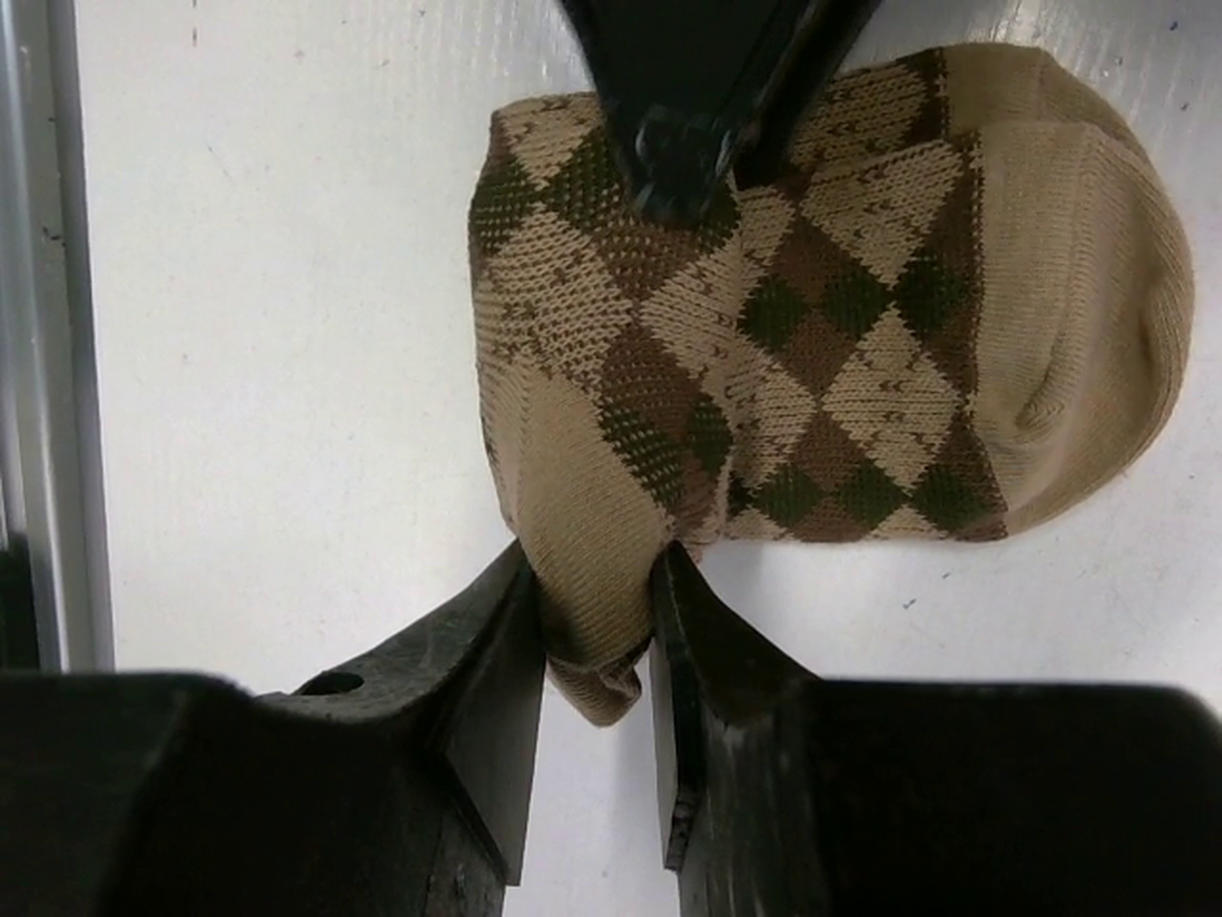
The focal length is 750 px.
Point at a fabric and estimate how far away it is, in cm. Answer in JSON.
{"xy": [923, 335], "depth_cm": 13.3}
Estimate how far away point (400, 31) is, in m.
0.160
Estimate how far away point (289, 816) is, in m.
0.046
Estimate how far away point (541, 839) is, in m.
0.207
